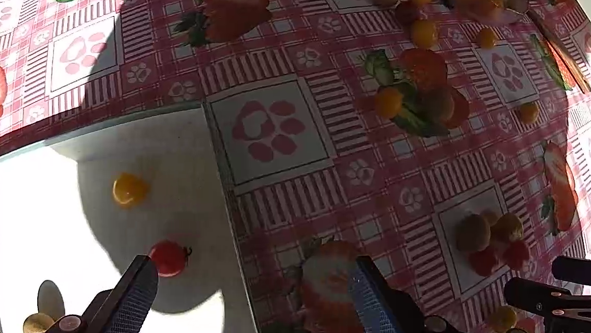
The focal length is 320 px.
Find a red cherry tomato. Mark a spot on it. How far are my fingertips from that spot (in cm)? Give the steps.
Where the fingertips would meet: at (251, 258), depth ≈ 13.1 cm
Red cherry tomato: at (168, 255), depth ≈ 16.6 cm
Forward = object depth - fingertip depth = 16.6 - 13.1 = 3.5 cm
Right of the fingertips ≈ -4.6 cm
Down from the fingertips ≈ 0.9 cm
Total distance = √(forward² + right² + down²) = √(3.5² + (-4.6)² + 0.9²) = 5.8 cm
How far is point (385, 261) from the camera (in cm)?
18.2
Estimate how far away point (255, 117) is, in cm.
20.6
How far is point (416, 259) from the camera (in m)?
0.18
